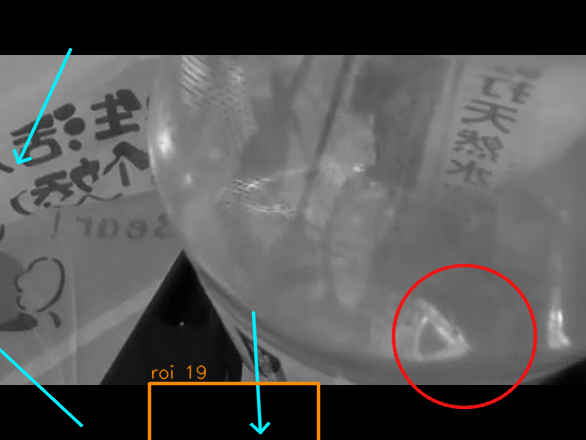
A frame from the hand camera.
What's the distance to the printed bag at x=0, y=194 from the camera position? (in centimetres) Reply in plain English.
The distance between the camera and the printed bag at x=0, y=194 comes out to 21.6 cm.
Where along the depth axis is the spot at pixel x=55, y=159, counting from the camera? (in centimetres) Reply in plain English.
The z-distance from the camera to the spot at pixel x=55, y=159 is 22.1 cm.
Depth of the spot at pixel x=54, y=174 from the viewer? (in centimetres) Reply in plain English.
Looking through the camera, the spot at pixel x=54, y=174 is about 22.4 cm away.
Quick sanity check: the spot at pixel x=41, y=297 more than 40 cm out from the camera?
no
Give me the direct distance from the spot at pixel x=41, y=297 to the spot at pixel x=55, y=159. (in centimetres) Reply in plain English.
Straight-line distance, the spot at pixel x=41, y=297 to the spot at pixel x=55, y=159: 6.4 cm.
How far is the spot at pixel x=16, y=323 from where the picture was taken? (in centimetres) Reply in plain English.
The photo places the spot at pixel x=16, y=323 at a depth of 21.4 cm.
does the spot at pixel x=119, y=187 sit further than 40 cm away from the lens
no
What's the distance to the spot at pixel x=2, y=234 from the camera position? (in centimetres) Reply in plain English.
From the lens, the spot at pixel x=2, y=234 is about 22.6 cm away.
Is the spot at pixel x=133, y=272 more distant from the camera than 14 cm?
yes
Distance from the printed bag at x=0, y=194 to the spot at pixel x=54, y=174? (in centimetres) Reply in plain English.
The segment joining the spot at pixel x=54, y=174 and the printed bag at x=0, y=194 has a length of 2.3 cm.
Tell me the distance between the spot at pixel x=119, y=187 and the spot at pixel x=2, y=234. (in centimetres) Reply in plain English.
A string stretched from the spot at pixel x=119, y=187 to the spot at pixel x=2, y=234 would measure 5.6 cm.
